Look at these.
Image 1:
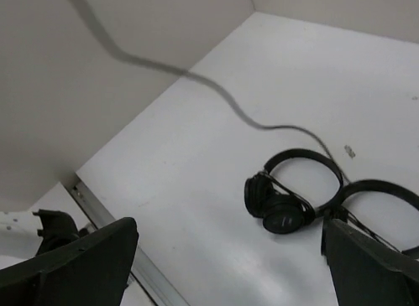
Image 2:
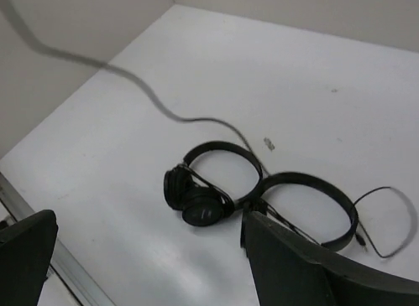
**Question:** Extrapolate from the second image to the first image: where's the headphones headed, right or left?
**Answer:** Right.

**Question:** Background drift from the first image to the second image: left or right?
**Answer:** Left.

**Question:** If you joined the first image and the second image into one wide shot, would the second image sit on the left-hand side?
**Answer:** No.

